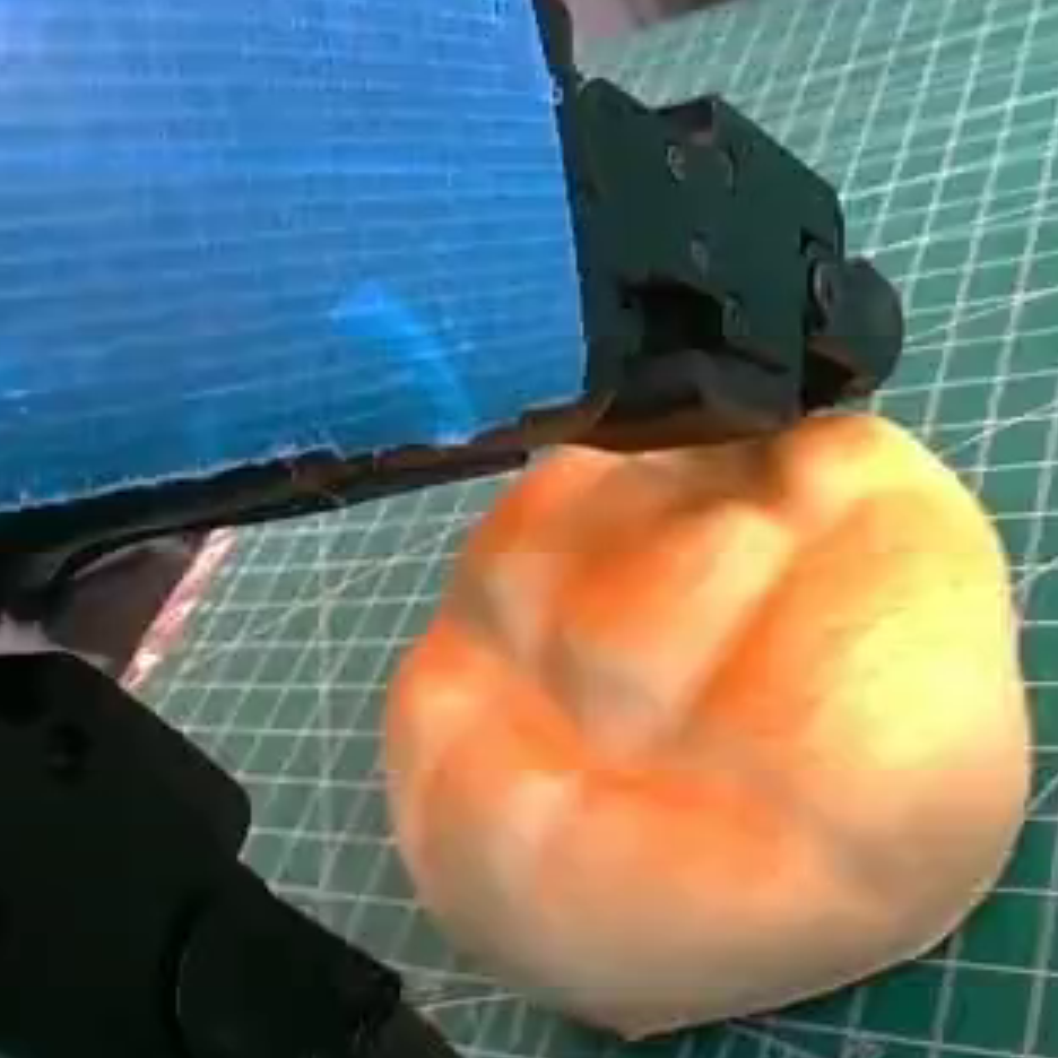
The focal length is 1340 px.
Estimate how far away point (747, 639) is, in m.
0.133
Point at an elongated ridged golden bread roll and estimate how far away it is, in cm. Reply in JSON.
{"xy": [710, 727], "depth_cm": 13.2}
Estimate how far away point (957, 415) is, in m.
0.199
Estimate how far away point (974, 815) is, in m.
0.134
